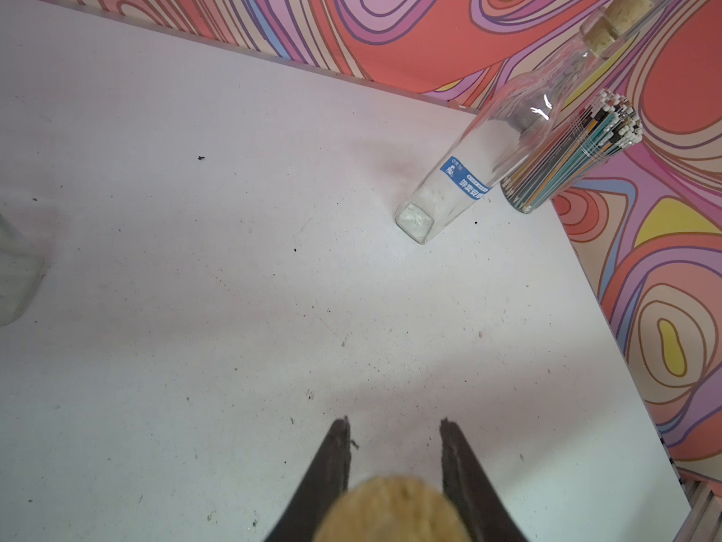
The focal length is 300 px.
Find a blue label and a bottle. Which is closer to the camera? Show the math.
Blue label: pixel (453, 168), depth ≈ 29.7 cm
Bottle: pixel (504, 136), depth ≈ 26.0 cm
Compare the depths: 26.0 < 29.7
Closer: bottle
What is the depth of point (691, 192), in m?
0.50
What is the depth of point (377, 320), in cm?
32.7
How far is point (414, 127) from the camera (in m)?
0.49
